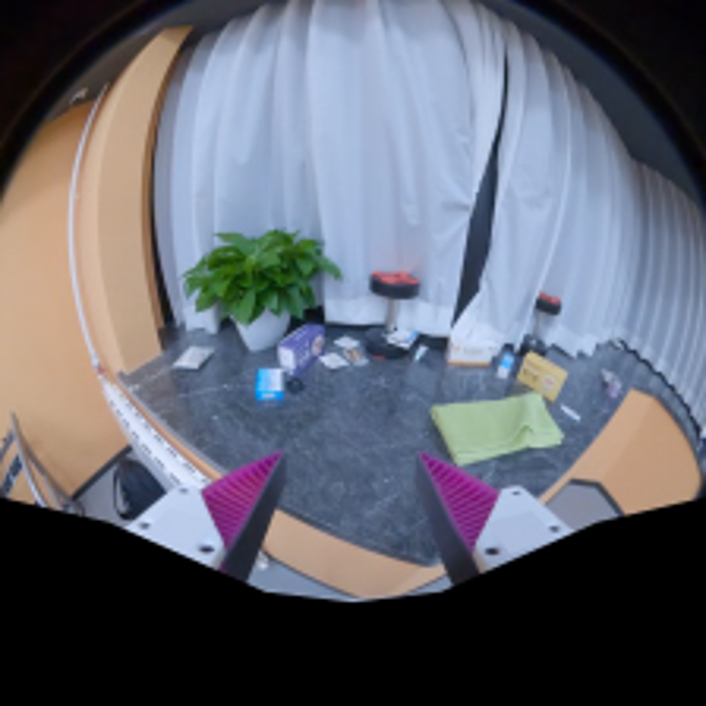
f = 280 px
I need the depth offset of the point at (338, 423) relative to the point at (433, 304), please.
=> -25.6 cm
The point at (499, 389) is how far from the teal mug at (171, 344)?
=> not in view
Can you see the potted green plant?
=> yes
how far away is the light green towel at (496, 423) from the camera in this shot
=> 63.3 cm
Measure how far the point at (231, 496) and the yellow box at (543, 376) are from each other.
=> 95.0 cm
